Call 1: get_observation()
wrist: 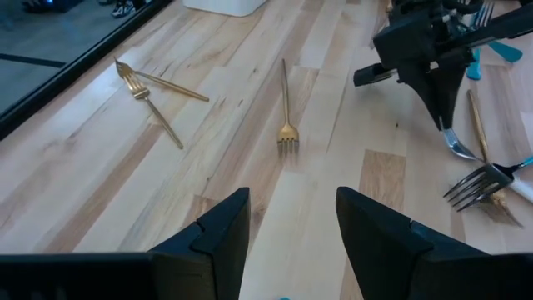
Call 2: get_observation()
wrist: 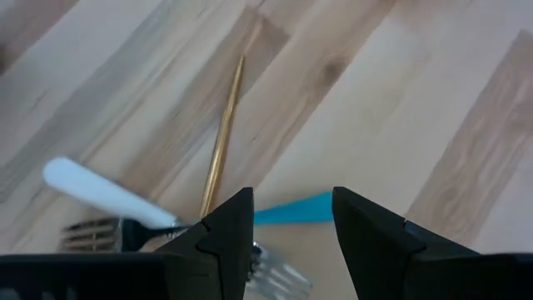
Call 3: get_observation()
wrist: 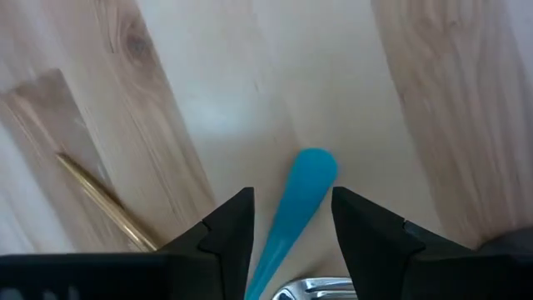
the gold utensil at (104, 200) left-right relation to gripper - left
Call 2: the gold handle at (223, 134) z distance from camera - 6.9in
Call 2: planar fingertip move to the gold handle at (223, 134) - left by 1.6in; up by 0.2in
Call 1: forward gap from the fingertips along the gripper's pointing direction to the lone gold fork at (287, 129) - 9.6in
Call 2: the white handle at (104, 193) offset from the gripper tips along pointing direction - 1.9in
